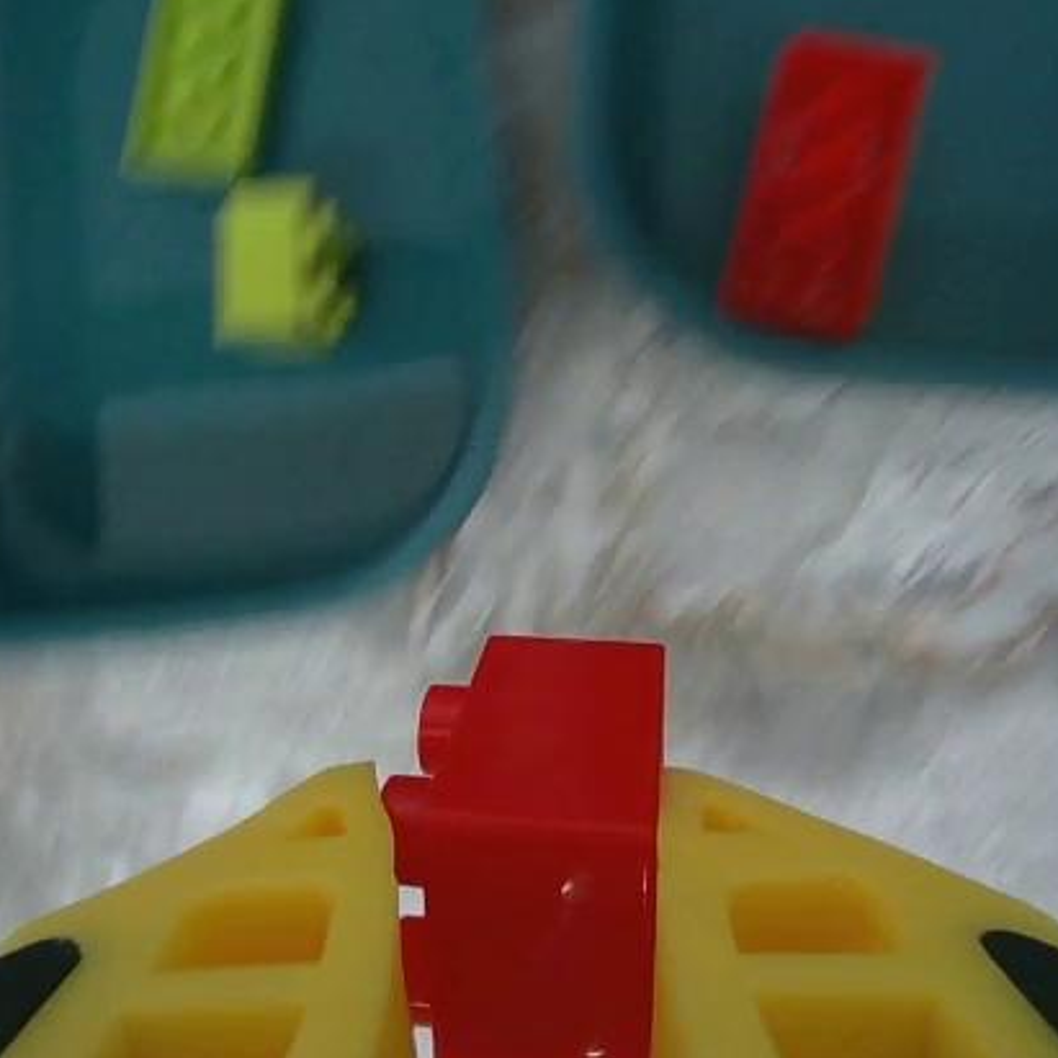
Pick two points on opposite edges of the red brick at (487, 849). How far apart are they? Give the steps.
Physical size ≈ 2.0 cm
Endpoints: (395, 849), (657, 849)
Apparent size = 657 - 395 = 262 px
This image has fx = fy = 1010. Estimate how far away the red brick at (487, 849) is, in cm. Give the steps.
Depth = focal length × physical size / apparent size = 1010 × 2.0 / 262 = 7.7 cm
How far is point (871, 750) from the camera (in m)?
0.235
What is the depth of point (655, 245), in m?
0.247
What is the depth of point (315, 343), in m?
0.250
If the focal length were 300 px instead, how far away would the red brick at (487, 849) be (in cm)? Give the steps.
Depth = focal length × physical size / apparent size = 300 × 2.0 / 262 = 2.3 cm
